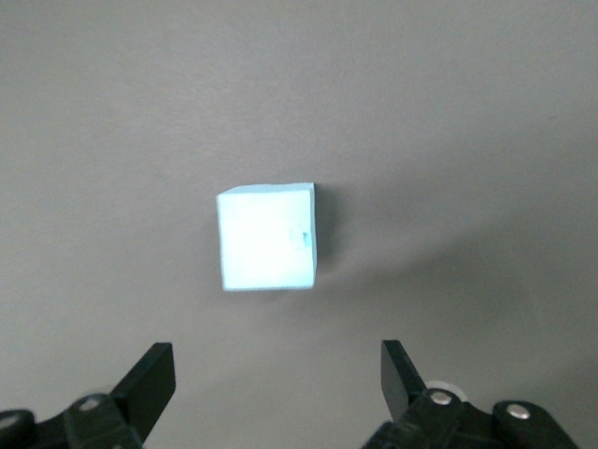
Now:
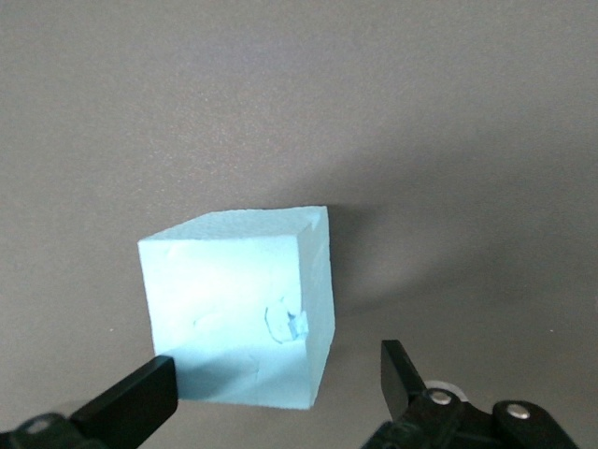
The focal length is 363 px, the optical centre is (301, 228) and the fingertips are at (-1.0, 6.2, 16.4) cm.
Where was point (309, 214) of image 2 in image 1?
[307, 185]
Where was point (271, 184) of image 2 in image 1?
[278, 169]
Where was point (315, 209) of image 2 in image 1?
[308, 183]
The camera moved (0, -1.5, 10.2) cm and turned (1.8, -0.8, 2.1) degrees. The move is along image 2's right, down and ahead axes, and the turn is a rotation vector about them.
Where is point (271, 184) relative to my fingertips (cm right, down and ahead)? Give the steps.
In image 1: (278, 169)
Lens distortion: small, but there's too little parallax to triangulate reliably
Depth: about 17.4 cm
Right of the camera = (x - centre x) * depth / focal length = (271 - 301) * 17.4 / 363 = -1.4 cm
Down from the camera = (y - centre y) * depth / focal length = (184 - 228) * 17.4 / 363 = -2.1 cm
Offset = (right, down, depth) - fingertips = (-1.4, -2.1, 17.4) - (-1.0, 6.2, 16.4) = (-0.4, -8.3, 1.0) cm
Is that point where the fingertips would close? no
